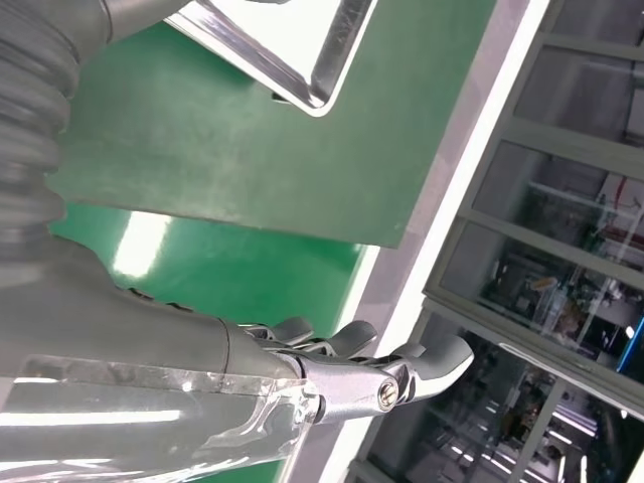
Out of the spot at (593, 415) and the spot at (247, 180), which is closer in?
=> the spot at (247, 180)
Camera-to-spot at (623, 81) range?
=> ~215.0 cm
Camera distance of the spot at (102, 98)?
=> ~29.7 cm
Find the depth of the spot at (305, 47).
=> ~29.7 cm
Find out if the spot at (511, 67) is farther than 90 cm from the camera
Answer yes or no.
=> yes
